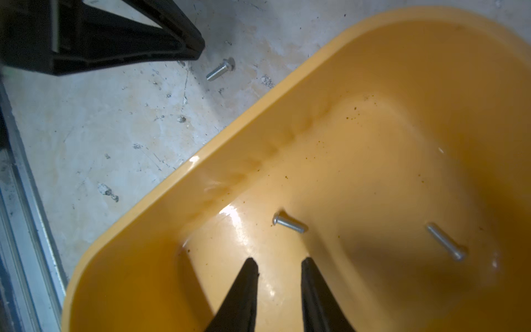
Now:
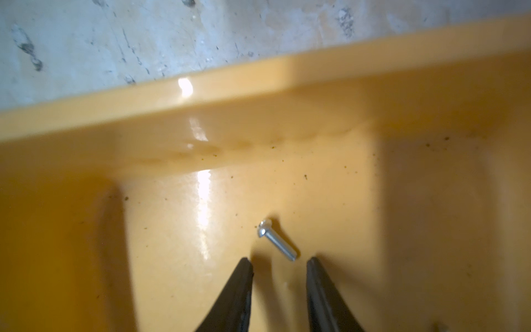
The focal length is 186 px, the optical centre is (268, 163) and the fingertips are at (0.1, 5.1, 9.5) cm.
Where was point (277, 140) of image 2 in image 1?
[257, 164]
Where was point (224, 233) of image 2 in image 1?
[254, 240]
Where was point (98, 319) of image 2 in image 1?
out of view
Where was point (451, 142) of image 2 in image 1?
[359, 108]
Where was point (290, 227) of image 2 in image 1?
[292, 212]
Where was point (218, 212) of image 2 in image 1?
[245, 228]
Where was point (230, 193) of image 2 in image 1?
[247, 212]
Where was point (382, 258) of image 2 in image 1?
[359, 200]
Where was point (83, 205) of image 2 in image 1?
[165, 265]
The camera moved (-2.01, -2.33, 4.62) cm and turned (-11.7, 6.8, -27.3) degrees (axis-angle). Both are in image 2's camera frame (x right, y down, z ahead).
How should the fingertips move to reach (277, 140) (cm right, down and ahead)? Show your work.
In image 1: (257, 164)
Lens distortion: small
Without the rotation = (257, 164) rotated by (11.7, -6.8, 27.3) degrees = (245, 116)
Disparity in x = 245 - 277 = -32 px
Pixels from centre = 245 - 268 = -23 px
Depth = (focal length * move right - pixels from centre * move ahead) / disparity = (186 * (-2.01) - (-23) * 4.62) / (-32) = (-373.86 - (-106.26)) / (-32) = -267.6 / (-32) = 8.4 cm
Right of the camera = (x - centre x) * depth / focal length = (277 - 268) * 8.4 / 186 = 0.4 cm
Down from the camera = (y - centre y) * depth / focal length = (140 - 163) * 8.4 / 186 = -1.0 cm
Offset = (right, down, depth) - fingertips = (0.4, -1.0, 8.4) - (0.1, 5.1, 9.5) = (0.3, -6.1, -1.1) cm
If I closed now, would that point be between the fingertips? no
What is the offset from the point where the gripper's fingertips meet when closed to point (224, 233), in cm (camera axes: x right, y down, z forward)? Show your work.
In image 1: (254, 240)
Lens distortion: small
Without the rotation = (254, 240) rotated by (11.7, -6.8, 27.3) degrees = (209, 182)
Disparity in y = 182 - 233 = -51 px
Pixels from centre = 182 - 163 = 19 px
Depth = (focal length * move down - pixels from centre * move ahead) / disparity = (186 * (-2.33) - 19 * 4.62) / (-51) = (-433.38 - 87.78) / (-51) = -521.16 / (-51) = 10.2 cm
Right of the camera: about -2.4 cm
Down from the camera: about 3.5 cm
Offset = (right, down, depth) - fingertips = (-2.4, 3.5, 10.2) - (0.1, 5.1, 9.5) = (-2.5, -1.6, 0.7) cm
If I closed now, would that point be between the fingertips? maybe
